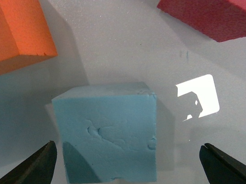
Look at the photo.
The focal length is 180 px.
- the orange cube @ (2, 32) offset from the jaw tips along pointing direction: 3.4 cm.
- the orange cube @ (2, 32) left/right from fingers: Left: 7.1 cm.
